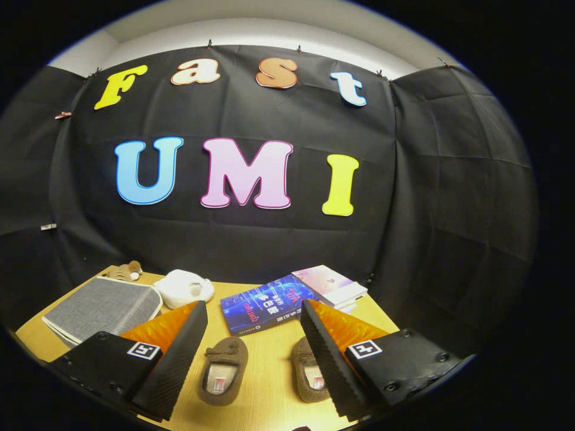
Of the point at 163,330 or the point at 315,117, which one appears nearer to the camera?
the point at 163,330

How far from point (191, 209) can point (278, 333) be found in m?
0.60

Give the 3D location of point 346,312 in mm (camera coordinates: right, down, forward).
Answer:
(196, 339, 526)

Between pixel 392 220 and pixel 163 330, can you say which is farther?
pixel 392 220

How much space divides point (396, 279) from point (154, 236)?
1207 millimetres

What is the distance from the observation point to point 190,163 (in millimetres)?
680

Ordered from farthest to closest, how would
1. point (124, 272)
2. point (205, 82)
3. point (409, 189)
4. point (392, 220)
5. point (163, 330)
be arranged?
point (392, 220) > point (409, 189) > point (205, 82) > point (124, 272) > point (163, 330)

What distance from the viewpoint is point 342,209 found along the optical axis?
2.885ft

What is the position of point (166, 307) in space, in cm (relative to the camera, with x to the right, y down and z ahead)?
(-37.5, 33.9, 47.5)

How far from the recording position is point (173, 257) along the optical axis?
28.65 inches

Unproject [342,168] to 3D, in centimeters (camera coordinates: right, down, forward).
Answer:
(25.1, -24.1, 84.1)

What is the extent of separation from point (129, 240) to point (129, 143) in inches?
19.96

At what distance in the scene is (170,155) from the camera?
65.2cm

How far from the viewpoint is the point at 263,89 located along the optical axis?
69.1 cm

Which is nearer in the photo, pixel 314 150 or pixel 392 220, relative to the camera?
pixel 314 150

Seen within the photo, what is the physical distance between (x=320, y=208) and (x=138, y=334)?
0.82 meters

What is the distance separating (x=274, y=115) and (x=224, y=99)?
231 mm

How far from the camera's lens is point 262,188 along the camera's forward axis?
2.519 feet

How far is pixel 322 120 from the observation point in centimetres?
77.7

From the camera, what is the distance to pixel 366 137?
842 millimetres

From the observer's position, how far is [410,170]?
84.1cm

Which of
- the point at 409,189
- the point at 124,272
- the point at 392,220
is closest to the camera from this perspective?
the point at 124,272

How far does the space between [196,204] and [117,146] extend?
0.51 m
